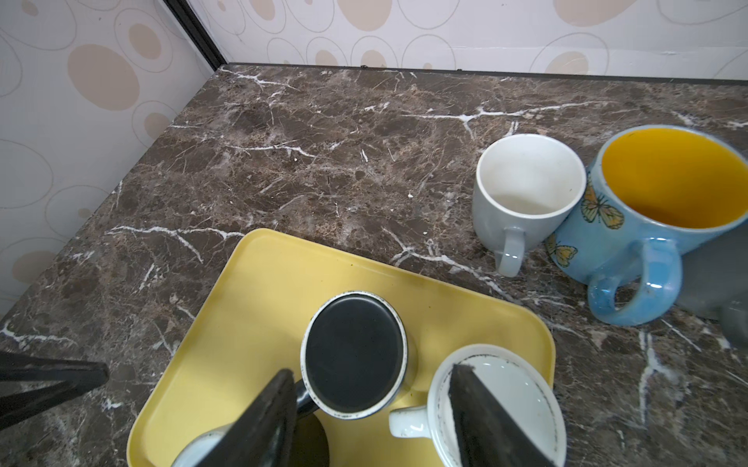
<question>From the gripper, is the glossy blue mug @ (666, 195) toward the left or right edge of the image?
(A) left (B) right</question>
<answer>(B)</answer>
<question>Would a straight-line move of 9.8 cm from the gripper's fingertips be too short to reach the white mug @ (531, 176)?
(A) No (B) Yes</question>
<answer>(B)</answer>
